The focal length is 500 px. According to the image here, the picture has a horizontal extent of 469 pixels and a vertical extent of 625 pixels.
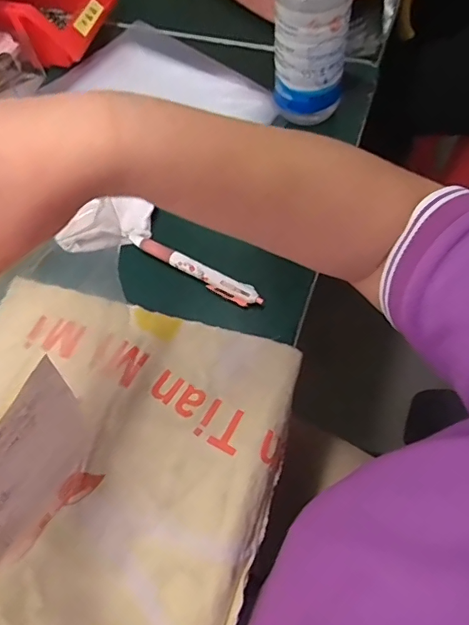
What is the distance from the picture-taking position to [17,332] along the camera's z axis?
1.442ft

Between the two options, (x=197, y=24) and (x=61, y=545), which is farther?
(x=197, y=24)

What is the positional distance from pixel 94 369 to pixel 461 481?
28.8 centimetres

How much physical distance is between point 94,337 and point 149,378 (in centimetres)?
6.3

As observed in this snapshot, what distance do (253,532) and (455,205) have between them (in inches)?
10.38

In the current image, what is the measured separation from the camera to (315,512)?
1.163 feet

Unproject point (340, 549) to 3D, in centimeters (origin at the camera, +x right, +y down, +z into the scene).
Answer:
(6.4, 14.3, 30.0)

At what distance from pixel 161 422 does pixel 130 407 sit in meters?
0.029

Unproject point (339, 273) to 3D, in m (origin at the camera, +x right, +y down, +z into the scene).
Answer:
(0.068, -0.026, 0.326)

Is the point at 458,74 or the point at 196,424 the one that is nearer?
the point at 196,424

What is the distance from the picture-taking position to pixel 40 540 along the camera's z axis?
35.8 centimetres

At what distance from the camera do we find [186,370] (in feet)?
1.355

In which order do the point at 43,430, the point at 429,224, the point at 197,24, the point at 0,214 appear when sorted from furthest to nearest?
the point at 197,24 > the point at 43,430 > the point at 429,224 > the point at 0,214

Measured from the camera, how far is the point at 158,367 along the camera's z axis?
416 millimetres

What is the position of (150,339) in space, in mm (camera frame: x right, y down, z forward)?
(-72, 23, 427)

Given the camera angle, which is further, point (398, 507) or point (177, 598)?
point (177, 598)

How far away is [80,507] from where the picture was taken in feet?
1.191

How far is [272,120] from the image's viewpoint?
0.530 meters

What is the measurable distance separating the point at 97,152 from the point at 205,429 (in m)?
0.244

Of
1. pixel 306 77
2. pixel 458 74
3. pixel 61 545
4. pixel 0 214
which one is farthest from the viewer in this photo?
pixel 458 74

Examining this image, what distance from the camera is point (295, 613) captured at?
0.299 m

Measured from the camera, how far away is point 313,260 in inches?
12.36

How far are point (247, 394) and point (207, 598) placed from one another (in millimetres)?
145
